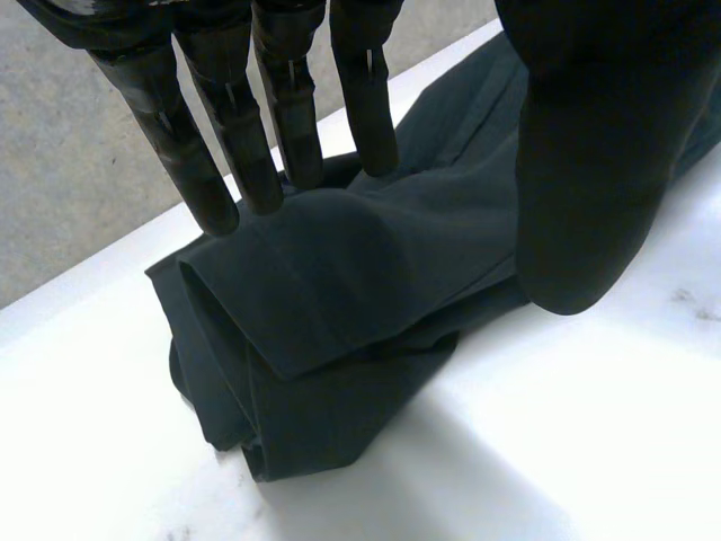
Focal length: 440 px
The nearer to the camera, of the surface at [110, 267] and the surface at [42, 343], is the surface at [42, 343].
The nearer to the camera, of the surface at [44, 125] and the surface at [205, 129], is the surface at [44, 125].
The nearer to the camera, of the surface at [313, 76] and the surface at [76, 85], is the surface at [76, 85].
